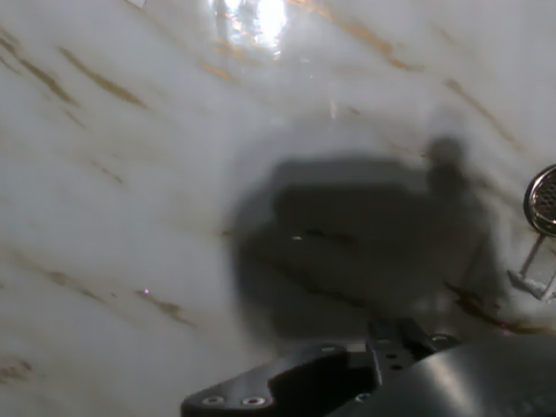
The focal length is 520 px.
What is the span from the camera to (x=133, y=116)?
0.404 m

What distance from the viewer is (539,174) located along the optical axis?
1.352ft

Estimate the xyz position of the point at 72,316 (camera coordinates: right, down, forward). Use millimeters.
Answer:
(-171, 90, 446)

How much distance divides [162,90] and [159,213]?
0.096 m

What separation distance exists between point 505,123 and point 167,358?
340 millimetres

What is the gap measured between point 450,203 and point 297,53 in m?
0.170

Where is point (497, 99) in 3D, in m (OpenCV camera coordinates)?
(0.170, -0.085, 0.400)

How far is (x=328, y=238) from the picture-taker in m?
0.427

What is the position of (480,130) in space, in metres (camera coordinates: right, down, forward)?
(0.159, -0.061, 0.405)

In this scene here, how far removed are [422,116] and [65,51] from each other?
271mm

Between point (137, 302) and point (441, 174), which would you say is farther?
point (137, 302)

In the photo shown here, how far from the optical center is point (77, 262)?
1.422 feet

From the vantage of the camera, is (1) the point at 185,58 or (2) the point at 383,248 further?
(2) the point at 383,248

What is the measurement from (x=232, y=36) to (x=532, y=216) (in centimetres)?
27.7

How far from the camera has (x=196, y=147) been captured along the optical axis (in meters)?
0.410

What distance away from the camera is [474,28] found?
1.269 feet

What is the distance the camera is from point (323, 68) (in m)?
0.395

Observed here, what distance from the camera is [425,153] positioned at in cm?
41.0

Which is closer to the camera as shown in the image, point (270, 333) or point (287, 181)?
point (287, 181)

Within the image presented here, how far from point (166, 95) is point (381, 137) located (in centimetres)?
16.8

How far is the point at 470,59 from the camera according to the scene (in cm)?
39.2
